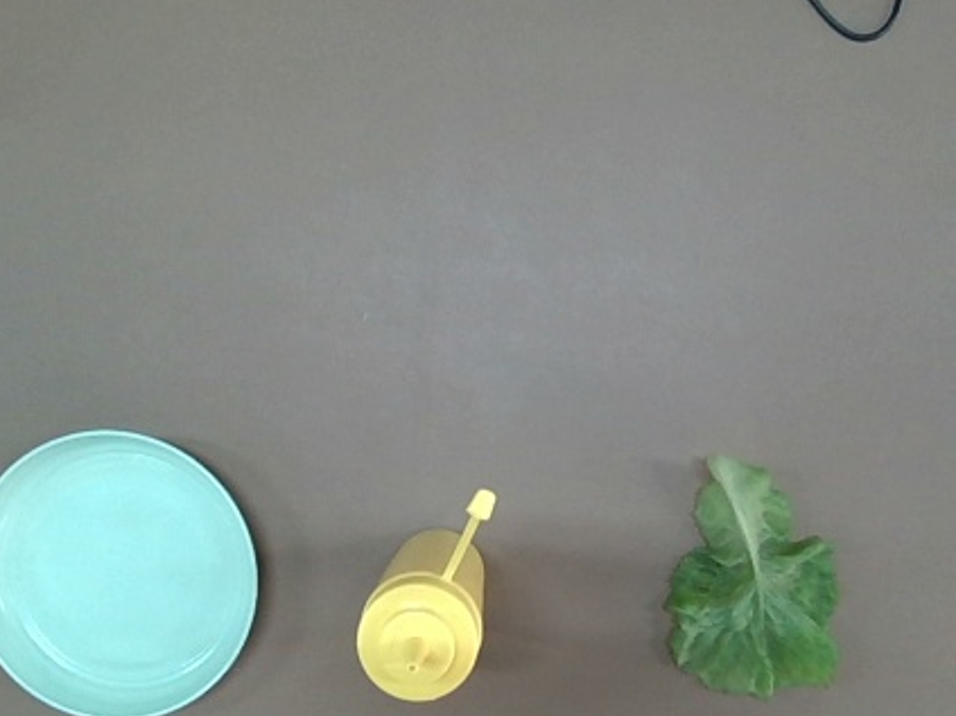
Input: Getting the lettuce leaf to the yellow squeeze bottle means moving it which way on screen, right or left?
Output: left
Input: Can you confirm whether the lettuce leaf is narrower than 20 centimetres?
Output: yes
